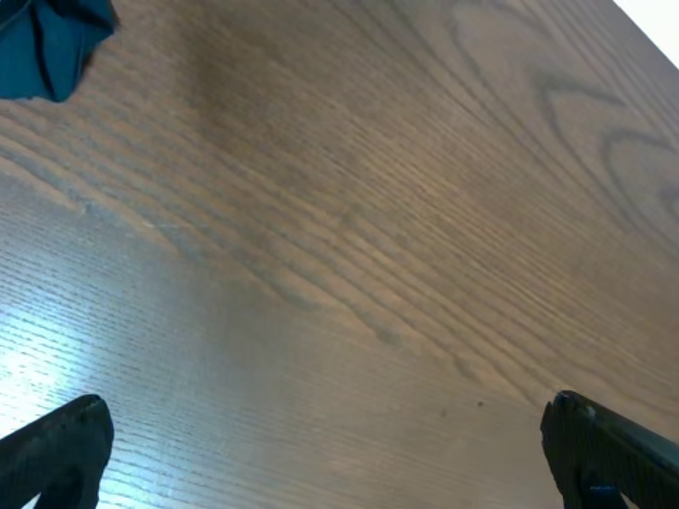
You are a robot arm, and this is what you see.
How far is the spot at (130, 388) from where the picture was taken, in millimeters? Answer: 295
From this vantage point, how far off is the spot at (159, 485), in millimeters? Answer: 311
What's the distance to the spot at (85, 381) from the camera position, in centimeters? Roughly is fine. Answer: 28
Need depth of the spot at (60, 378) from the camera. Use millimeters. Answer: 278
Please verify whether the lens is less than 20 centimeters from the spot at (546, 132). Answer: nope
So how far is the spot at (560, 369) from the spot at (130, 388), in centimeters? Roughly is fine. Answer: 38
